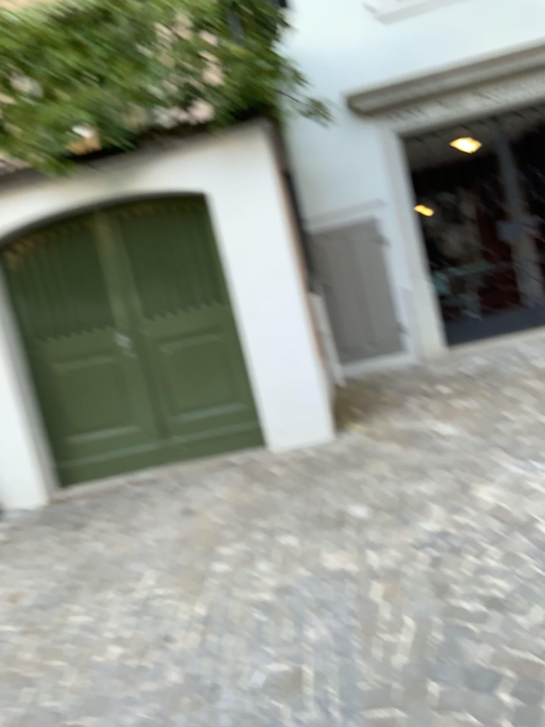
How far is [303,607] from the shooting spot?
7.44 ft

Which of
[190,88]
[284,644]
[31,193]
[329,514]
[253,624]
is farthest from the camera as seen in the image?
[31,193]

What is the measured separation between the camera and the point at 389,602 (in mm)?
2180

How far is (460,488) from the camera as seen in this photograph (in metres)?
2.81

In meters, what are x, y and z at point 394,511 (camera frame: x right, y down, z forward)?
(0.56, 0.70, 2.77)

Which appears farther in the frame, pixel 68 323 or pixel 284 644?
pixel 68 323

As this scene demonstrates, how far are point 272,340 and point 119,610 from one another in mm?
1987

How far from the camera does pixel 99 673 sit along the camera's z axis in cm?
221

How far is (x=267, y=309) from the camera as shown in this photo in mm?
4020

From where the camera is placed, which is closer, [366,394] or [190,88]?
[190,88]

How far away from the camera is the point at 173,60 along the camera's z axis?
3.62 meters

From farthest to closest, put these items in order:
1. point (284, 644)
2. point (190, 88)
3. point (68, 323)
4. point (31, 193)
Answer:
point (68, 323) > point (31, 193) > point (190, 88) > point (284, 644)

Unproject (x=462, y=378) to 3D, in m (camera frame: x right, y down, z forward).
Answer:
(1.36, 0.16, 4.36)

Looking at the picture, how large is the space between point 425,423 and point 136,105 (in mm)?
2641

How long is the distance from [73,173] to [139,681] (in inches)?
122

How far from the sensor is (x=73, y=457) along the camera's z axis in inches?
175

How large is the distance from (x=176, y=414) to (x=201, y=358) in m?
0.45

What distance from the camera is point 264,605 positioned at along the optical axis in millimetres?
2346

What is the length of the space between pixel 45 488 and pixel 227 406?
4.60 feet

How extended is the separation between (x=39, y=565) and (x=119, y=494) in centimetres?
80

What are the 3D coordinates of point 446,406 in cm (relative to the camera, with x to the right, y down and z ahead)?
(111, 32, 389)

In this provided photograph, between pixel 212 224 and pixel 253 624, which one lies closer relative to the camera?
pixel 253 624

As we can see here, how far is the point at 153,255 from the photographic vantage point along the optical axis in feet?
13.9
